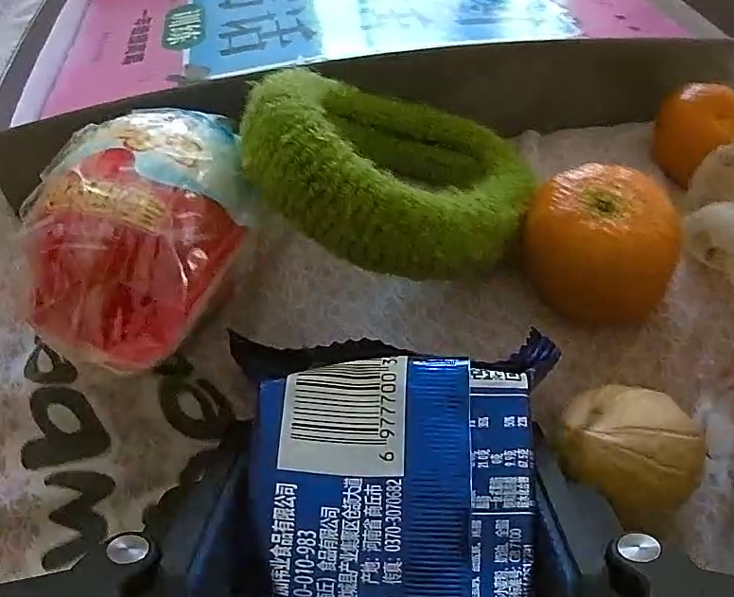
- What's farther from the viewpoint: the point at 179,50 or the point at 182,140? Answer in a sentence.
- Between the point at 179,50 and the point at 182,140, the greater distance from the camera belongs to the point at 179,50.
- What's farther from the viewpoint: the point at 25,467 or the point at 422,114? Answer in a sentence.
- Between the point at 25,467 and the point at 422,114, the greater distance from the camera belongs to the point at 422,114.
- What's farther from the viewpoint: the point at 457,342 or the point at 144,291? Answer in a sentence.
- Between the point at 457,342 and the point at 144,291, the greater distance from the camera belongs to the point at 457,342.
- Is the point at 569,281 less than 10cm from the camera? (Y/N)
- N.
